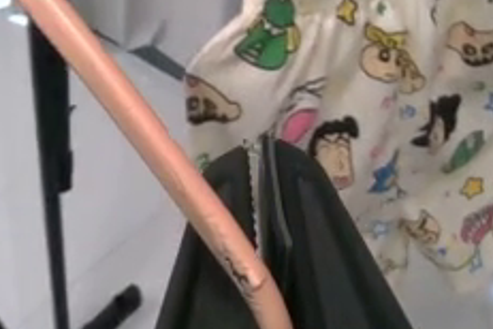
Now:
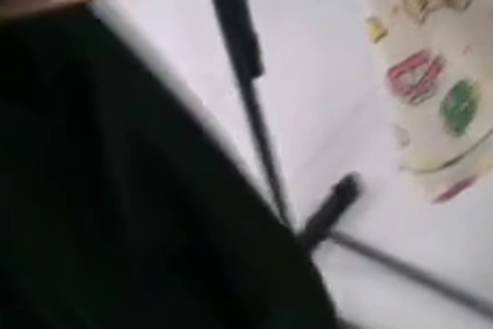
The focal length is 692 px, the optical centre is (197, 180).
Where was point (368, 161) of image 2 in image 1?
[150, 275]
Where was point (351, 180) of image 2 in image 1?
[131, 292]
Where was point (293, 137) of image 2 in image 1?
[84, 236]
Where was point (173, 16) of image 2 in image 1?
out of view
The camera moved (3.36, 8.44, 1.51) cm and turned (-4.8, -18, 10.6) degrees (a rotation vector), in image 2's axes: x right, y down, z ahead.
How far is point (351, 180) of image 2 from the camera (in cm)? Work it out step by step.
Match in image 1: (131, 292)
Lens distortion: small
Corrected for the turn = (131, 292) rotated by (4.8, 18, -10.6) degrees = (366, 225)
Parallax in y = 225 − 180 = 45 px
Pixels from centre = 225 − 180 = 45 px
Depth = (focal length × move down − pixels from centre × move ahead) ÷ parallax = (692 × 8.44 − 45 × 1.51) ÷ 45 = (5840.48 − 67.95) ÷ 45 = 5772.53 ÷ 45 = 128.3 cm
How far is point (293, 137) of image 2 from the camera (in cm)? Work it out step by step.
Match in image 1: (84, 236)
Lens distortion: small
Corrected for the turn = (84, 236) rotated by (4.8, 18, -10.6) degrees = (309, 177)
Parallax in y = 177 − 137 = 40 px
Pixels from centre = 177 − 180 = -3 px
Depth = (focal length × move down − pixels from centre × move ahead) ÷ parallax = (692 × 8.44 − (-3) × 1.51) ÷ 40 = (5840.48 − (-4.53)) ÷ 40 = 5845.01 ÷ 40 = 146.1 cm
